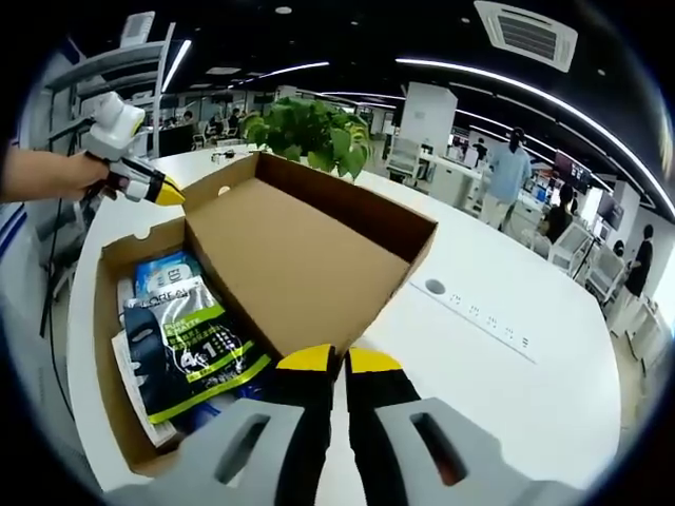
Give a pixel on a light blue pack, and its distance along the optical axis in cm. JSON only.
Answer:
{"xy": [164, 272], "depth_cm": 24.3}

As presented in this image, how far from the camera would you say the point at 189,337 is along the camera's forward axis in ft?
0.51

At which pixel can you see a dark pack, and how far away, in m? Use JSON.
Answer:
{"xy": [185, 358], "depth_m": 0.134}

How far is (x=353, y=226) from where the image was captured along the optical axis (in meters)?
0.23

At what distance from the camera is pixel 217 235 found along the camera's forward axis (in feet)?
0.79

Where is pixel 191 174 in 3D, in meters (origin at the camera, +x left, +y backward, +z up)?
(0.610, -0.739, 0.311)

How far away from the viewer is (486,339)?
273 mm

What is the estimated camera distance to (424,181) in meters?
3.17

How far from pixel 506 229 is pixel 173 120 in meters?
7.29

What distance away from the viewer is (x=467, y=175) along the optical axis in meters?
2.48

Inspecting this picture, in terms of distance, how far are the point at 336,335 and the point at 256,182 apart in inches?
10.63

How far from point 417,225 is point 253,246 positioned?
16.5cm

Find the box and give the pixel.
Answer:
(105, 348)

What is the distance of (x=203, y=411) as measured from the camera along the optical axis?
107mm

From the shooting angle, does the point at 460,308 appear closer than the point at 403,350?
No

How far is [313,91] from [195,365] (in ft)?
22.86

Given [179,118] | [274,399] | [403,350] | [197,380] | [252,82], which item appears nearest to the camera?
[274,399]

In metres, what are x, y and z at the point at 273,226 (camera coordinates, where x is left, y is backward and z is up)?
(0.074, -0.246, 0.026)

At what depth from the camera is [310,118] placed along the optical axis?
459 millimetres

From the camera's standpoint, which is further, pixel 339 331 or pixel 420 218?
pixel 420 218
